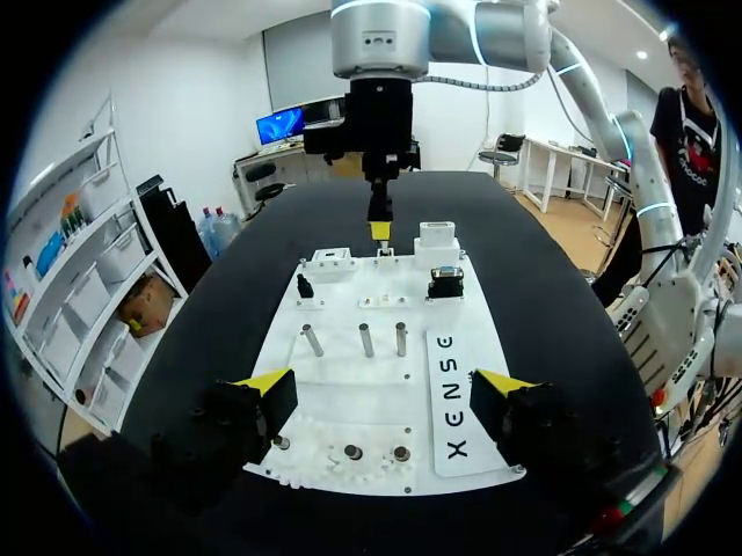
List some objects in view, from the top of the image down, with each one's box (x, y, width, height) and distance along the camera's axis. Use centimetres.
1. computer monitor: [256, 108, 49, 38], 235.7 cm
2. white desk: [521, 138, 104, 83], 162.4 cm
3. white desk: [233, 142, 96, 75], 270.2 cm
4. white plastic block: [420, 222, 36, 26], 30.1 cm
5. white plastic block: [414, 237, 46, 33], 31.6 cm
6. white assembly board: [245, 253, 278, 243], 21.0 cm
7. metal peg: [395, 322, 12, 35], 19.8 cm
8. metal peg: [359, 323, 15, 35], 20.2 cm

